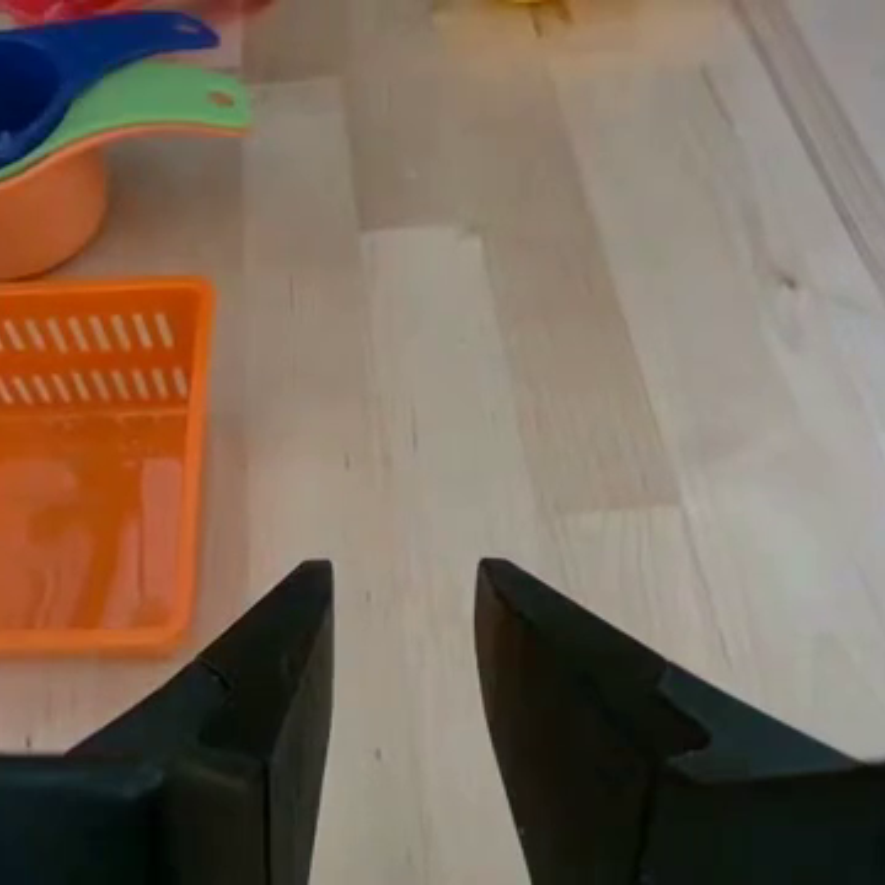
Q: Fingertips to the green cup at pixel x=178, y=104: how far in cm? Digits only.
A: 24.3
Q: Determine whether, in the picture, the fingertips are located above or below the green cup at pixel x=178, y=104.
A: below
